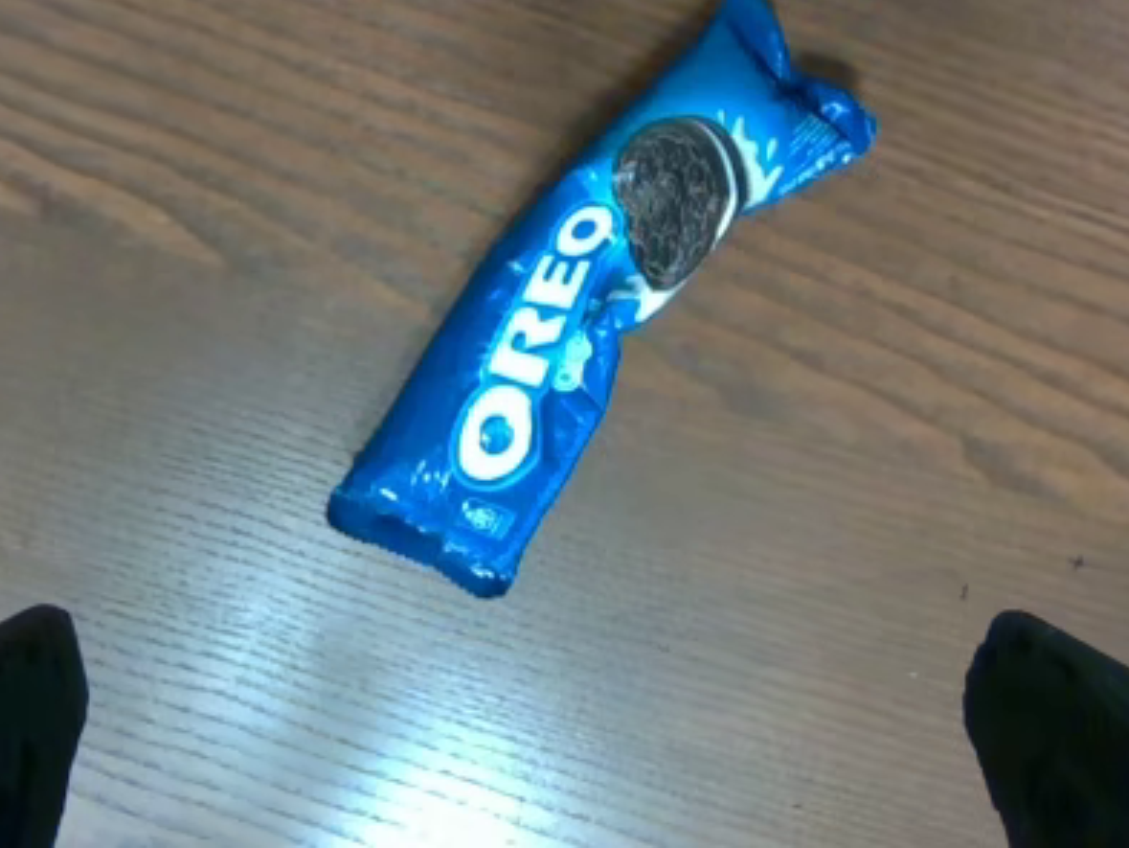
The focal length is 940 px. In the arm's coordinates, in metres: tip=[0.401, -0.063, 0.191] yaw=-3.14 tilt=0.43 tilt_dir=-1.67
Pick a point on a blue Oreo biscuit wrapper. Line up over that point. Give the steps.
Blue Oreo biscuit wrapper: pixel (739, 127)
Spot straight below the gripper: (490, 431)
Gap right in the image ≈ 0.068 m
Gap up in the image ≈ 0.087 m
Image right, in the arm's axes = (cos(yaw), sin(yaw)) = (cos(-3.14), sin(-3.14)) = (-1.000, -0.002)
Image up, in the arm's axes = (-sin(yaw), cos(yaw)) = (0.002, -1.000)
Move = gap right * image right + gap up * image up = 0.068 * (-1.000, -0.002) + 0.087 * (0.002, -1.000) = (-0.068, -0.087) m
Goal = tip + move = (0.401, -0.063) + (-0.068, -0.087) = (0.333, -0.150) m
Length of the move = sqrt((-0.068)^2 + (-0.087)^2) = 0.110 m
Lined up to begin with (within 0.02 m)? 0.110 >= 0.02, so no
